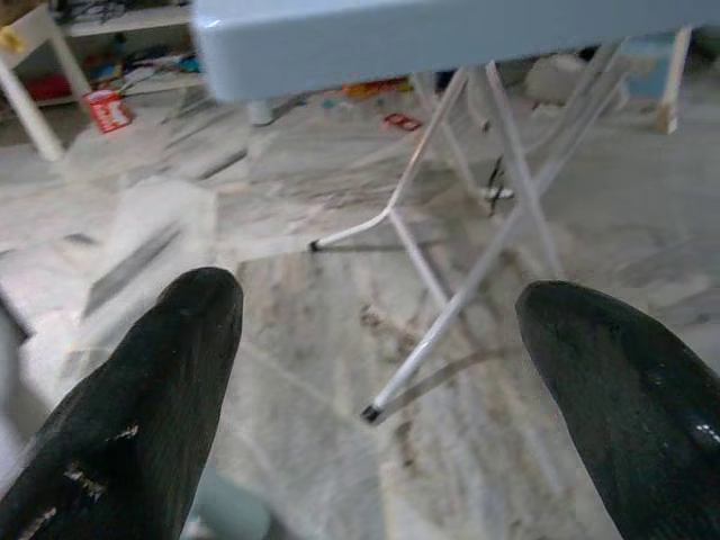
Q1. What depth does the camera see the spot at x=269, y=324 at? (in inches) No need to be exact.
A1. 41

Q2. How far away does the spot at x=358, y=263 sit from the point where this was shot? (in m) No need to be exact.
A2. 1.17

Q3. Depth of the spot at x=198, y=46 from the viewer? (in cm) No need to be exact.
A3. 23

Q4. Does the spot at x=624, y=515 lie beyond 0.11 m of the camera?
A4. No

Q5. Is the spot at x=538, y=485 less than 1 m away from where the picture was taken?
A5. Yes

